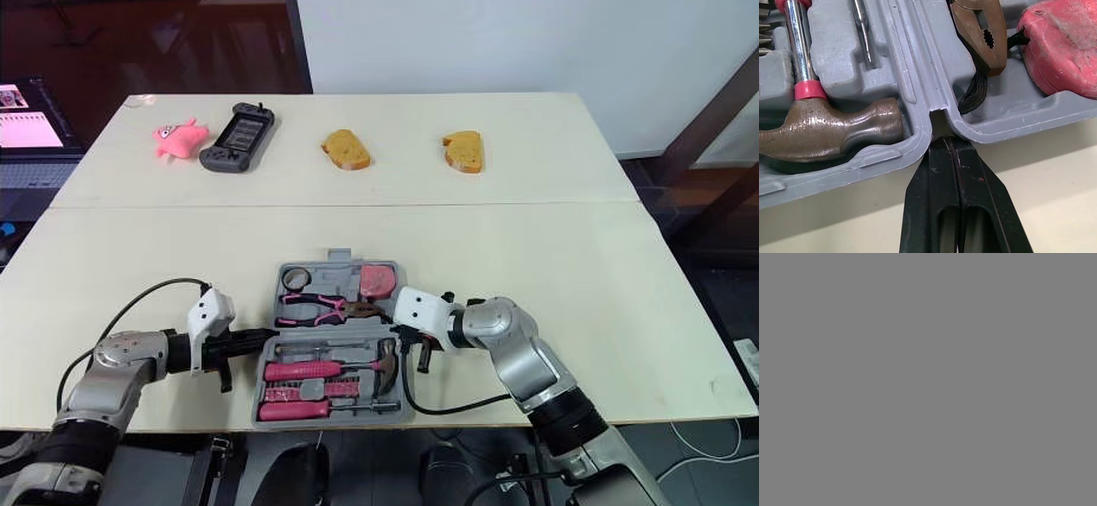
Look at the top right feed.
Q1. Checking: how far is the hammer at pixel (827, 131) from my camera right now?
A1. 84 mm

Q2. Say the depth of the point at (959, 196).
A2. 60 mm

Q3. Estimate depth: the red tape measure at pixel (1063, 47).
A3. 92 mm

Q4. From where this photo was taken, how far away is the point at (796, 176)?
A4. 77 mm

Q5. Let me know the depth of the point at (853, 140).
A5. 84 mm

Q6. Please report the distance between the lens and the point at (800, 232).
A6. 94 mm

